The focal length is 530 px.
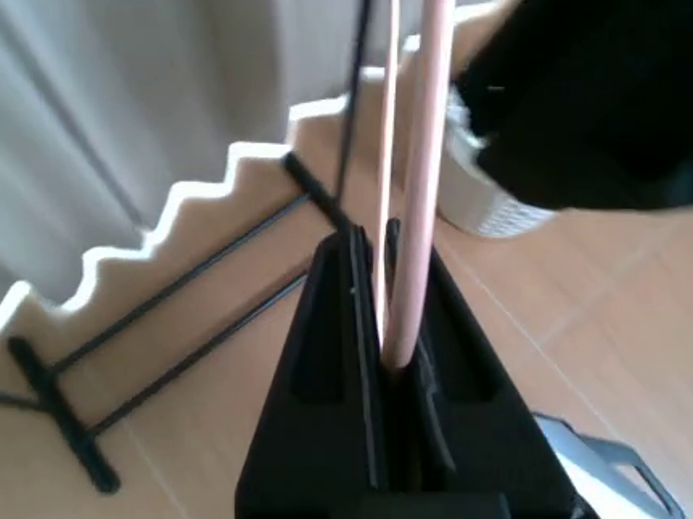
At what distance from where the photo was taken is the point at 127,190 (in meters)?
1.029

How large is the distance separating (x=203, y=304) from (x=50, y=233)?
0.355 metres

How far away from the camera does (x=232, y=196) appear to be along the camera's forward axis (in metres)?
1.321

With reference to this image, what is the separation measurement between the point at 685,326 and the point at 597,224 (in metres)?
0.319

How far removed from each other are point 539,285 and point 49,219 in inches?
42.98

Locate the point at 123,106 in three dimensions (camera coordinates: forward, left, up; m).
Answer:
(0.901, 0.386, 0.264)

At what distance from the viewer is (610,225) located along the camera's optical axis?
136.4 cm

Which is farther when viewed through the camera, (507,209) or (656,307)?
(656,307)

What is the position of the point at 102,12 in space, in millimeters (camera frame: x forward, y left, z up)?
(742, 349, 353)

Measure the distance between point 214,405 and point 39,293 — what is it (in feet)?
1.411

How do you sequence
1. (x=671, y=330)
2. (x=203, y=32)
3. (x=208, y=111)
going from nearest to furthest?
(x=203, y=32) < (x=208, y=111) < (x=671, y=330)

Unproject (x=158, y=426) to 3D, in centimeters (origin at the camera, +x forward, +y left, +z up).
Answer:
(111.4, 40.5, -36.0)

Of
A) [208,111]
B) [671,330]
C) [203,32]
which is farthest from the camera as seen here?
[671,330]

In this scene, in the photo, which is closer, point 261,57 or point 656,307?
point 261,57

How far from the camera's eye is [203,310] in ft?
3.973

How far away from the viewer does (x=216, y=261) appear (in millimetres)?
1248

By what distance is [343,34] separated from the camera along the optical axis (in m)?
1.159

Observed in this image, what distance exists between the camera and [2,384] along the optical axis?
3.664 feet

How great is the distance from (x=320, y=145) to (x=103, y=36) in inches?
26.97

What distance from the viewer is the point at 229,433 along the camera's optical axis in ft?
3.678

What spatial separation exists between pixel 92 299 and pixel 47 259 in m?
0.196

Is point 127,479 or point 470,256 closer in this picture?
point 127,479

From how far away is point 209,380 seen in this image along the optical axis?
1.159 meters
